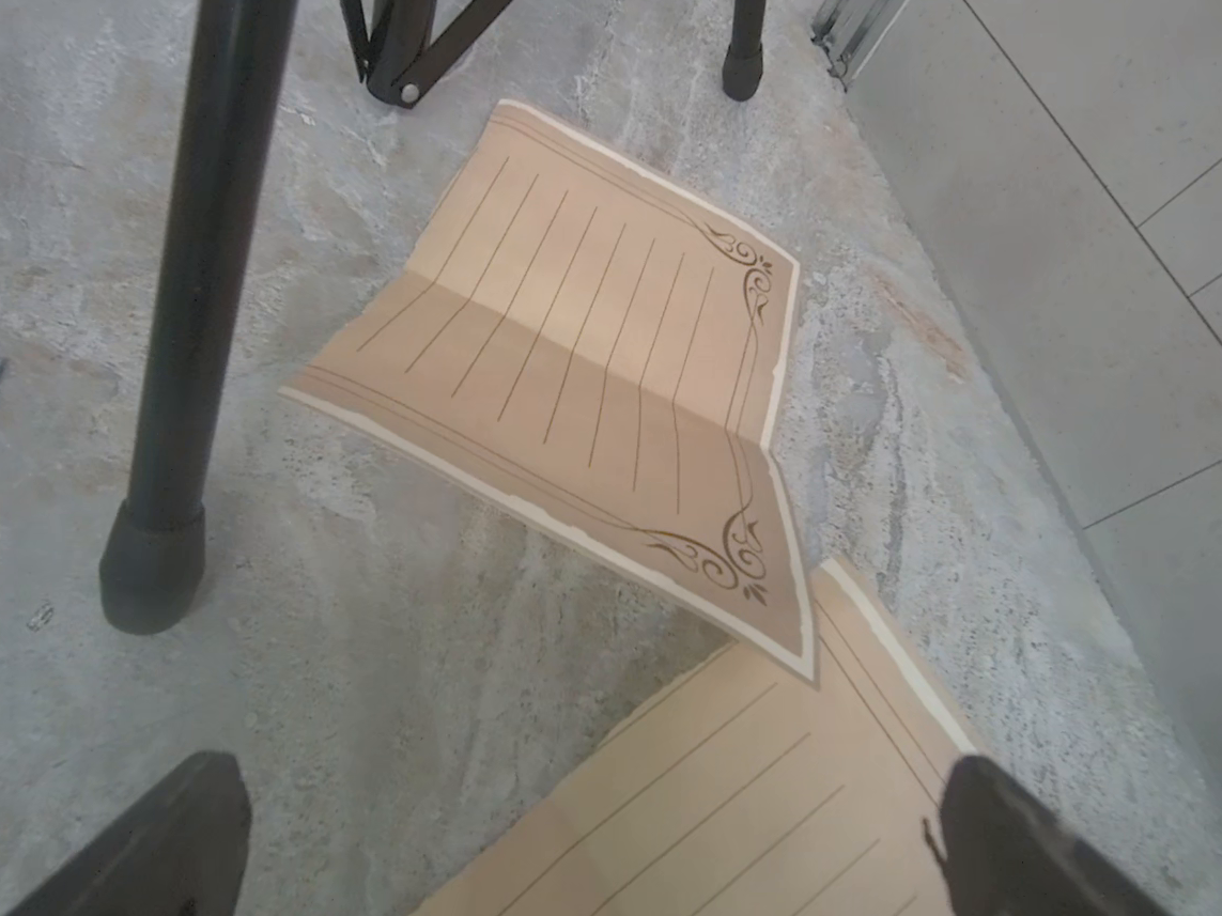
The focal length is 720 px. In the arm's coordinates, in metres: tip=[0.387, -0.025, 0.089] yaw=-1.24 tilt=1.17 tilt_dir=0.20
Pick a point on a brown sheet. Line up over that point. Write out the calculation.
Brown sheet: pixel (696, 840)
Going straight down, the gripper lands at: (473, 864)
Gap right in the image: about 0.052 m
Gap up in the image: about 0.006 m
Image right, in the arm's axes = (cos(yaw), sin(yaw)) = (cos(-1.24), sin(-1.24)) = (0.325, -0.946)
Image up, in the arm's axes = (-sin(yaw), cos(yaw)) = (0.946, 0.325)
Move = gap right * image right + gap up * image up = 0.052 * (0.325, -0.946) + 0.006 * (0.946, 0.325) = (0.023, -0.047) m
Goal = tip + move = (0.387, -0.025) + (0.023, -0.047) = (0.410, -0.072) m
Distance to move = sqrt(0.023^2 + (-0.047)^2) = 0.052 m
Lined up to begin with (within 0.02 m)? 0.052 >= 0.02, so no
